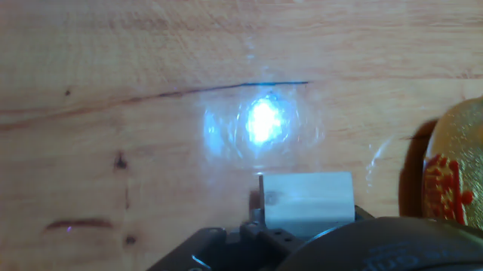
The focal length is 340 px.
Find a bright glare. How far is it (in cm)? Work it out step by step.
Position in the image: (264, 124)
Endpoints: (258, 101), (268, 140)
Size in the image = √((268 − 258)² + (140 − 101)²) = 40 px
Actual size ≈ 4.0 cm
Distance = focal length × actual size / size in the image = 340 × 4.0 / 40 = 34.0 cm
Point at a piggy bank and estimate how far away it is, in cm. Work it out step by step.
Position in the image: (453, 159)
Endpoints: (452, 108), (452, 219)
Size in the image = 219 − 108 = 111 px
Actual size ≈ 8.8 cm
Distance = focal length × actual size / size in the image = 340 × 8.8 / 111 = 27.0 cm
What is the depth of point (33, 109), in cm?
32.9
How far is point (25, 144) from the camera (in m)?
0.33
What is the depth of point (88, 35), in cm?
33.6
